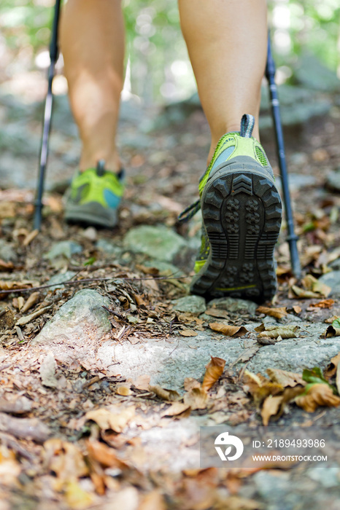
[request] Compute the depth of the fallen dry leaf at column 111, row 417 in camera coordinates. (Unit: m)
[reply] 0.583 metres
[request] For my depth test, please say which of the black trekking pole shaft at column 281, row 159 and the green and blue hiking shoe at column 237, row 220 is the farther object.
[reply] the black trekking pole shaft
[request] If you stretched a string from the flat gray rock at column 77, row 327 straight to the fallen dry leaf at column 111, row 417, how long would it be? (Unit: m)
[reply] 0.150 metres
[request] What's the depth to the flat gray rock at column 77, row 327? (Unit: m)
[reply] 0.701 metres
